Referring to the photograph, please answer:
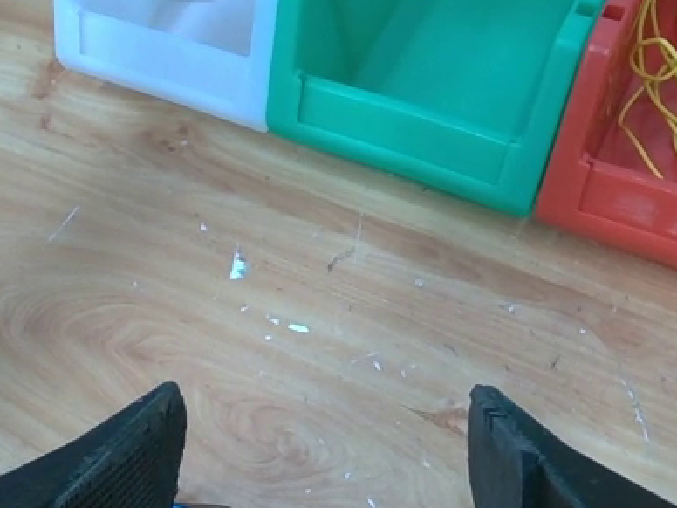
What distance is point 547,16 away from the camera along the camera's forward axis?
0.370 meters

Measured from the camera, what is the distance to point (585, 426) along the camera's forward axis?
0.908 ft

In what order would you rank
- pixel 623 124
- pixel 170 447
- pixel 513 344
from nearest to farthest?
pixel 170 447
pixel 513 344
pixel 623 124

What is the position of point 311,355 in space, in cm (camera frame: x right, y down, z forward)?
(-1.1, 4.2, 31.0)

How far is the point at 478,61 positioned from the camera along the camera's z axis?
0.364 meters

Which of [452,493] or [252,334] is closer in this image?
[452,493]

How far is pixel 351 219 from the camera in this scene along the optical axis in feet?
1.109

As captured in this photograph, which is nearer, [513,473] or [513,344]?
[513,473]

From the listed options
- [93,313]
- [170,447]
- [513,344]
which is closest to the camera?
[170,447]

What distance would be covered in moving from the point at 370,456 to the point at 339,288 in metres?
0.074

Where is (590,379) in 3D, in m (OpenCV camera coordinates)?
(0.098, 0.049, 0.285)

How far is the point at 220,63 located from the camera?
0.333 metres

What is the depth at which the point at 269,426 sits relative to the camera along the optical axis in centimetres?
29.9

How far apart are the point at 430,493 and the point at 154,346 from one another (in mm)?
134

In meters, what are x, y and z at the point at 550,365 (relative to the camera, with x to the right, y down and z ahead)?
(0.084, 0.044, 0.290)

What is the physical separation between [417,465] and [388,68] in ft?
0.631

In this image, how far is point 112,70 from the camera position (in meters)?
0.362

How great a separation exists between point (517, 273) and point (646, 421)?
3.06 inches

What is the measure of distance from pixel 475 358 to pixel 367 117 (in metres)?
0.107

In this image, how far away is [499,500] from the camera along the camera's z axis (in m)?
0.109

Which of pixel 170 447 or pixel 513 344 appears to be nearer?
pixel 170 447

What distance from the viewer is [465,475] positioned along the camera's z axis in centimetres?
27.6

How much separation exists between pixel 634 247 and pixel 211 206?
18.7cm
